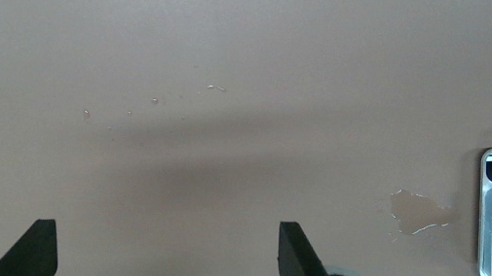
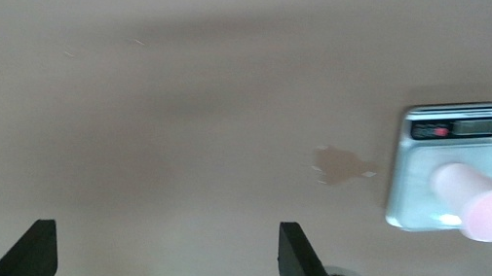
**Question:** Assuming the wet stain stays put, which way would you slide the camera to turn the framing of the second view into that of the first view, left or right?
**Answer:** left

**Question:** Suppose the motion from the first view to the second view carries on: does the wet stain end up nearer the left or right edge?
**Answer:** left

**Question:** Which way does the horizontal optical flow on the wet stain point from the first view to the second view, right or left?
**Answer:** left

